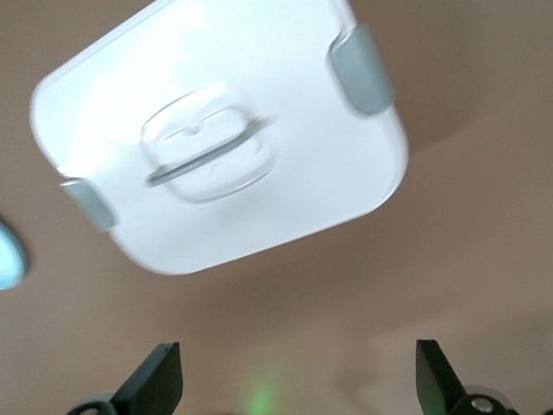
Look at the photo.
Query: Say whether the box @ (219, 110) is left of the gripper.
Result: Yes
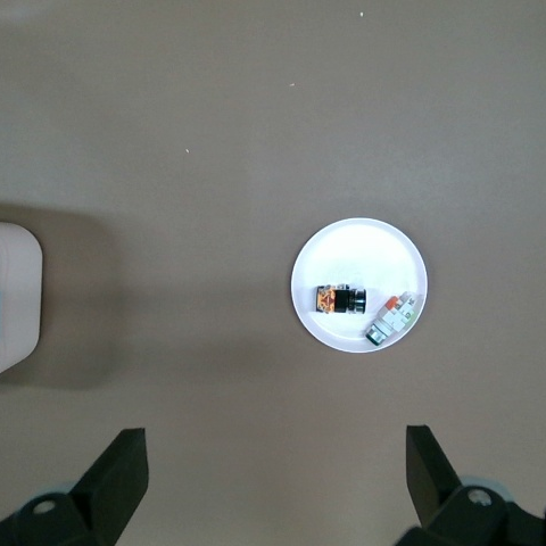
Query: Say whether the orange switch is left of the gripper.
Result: No
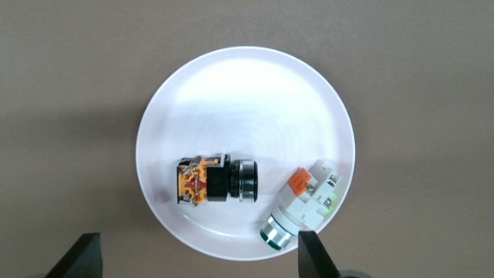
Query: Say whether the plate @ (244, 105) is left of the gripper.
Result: No
